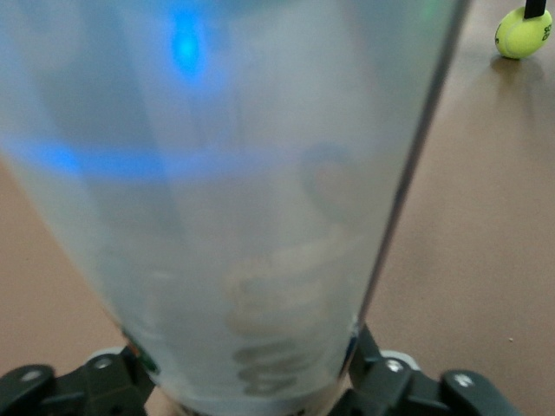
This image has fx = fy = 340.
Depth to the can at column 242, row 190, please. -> Close to 131 mm.
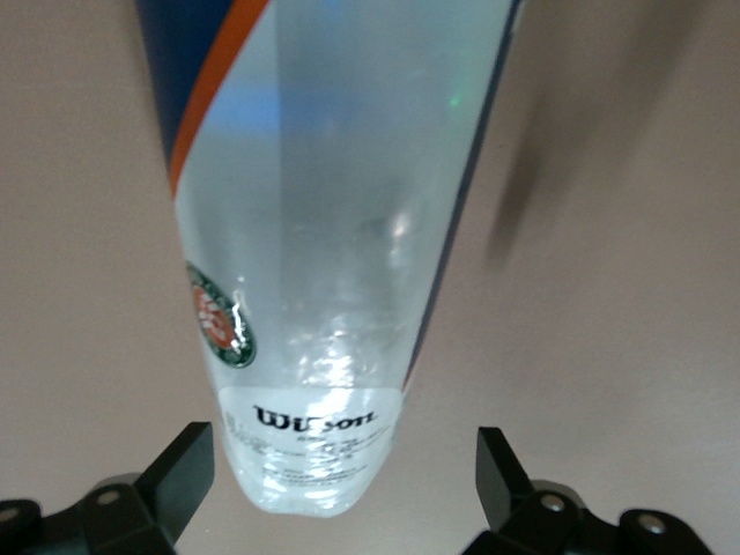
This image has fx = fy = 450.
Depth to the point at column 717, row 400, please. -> Close to 247 mm.
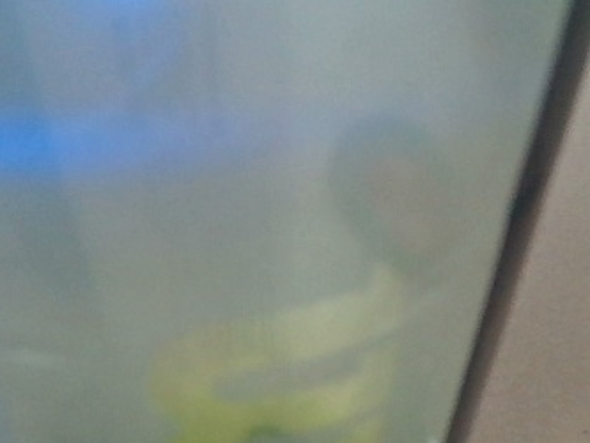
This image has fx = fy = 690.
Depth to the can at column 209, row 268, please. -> Close to 188 mm.
